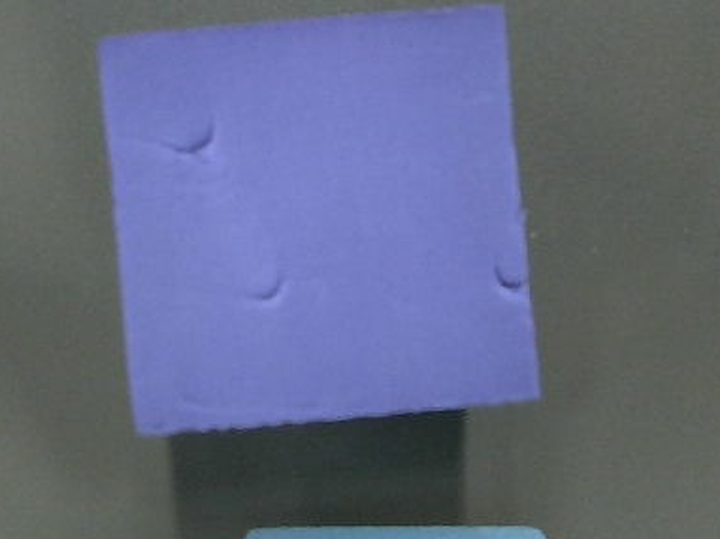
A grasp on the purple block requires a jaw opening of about 0.06 metres.
